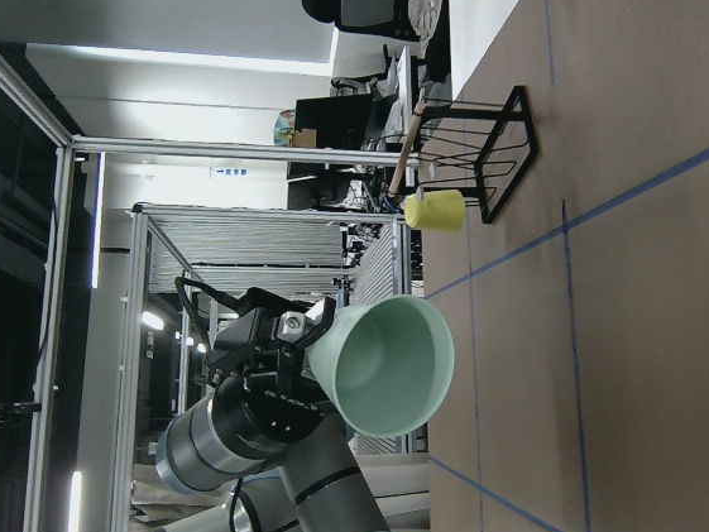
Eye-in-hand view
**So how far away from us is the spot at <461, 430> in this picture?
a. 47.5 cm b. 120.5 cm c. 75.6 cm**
b.

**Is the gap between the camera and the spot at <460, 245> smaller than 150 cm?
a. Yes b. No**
a.

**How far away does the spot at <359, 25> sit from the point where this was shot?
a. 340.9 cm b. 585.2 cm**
a.

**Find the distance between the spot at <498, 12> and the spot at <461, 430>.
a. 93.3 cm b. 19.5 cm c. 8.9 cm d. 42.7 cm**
a.

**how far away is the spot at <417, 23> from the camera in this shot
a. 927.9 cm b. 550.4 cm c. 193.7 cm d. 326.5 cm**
d.

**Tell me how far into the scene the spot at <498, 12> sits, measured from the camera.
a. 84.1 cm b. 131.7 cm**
b.

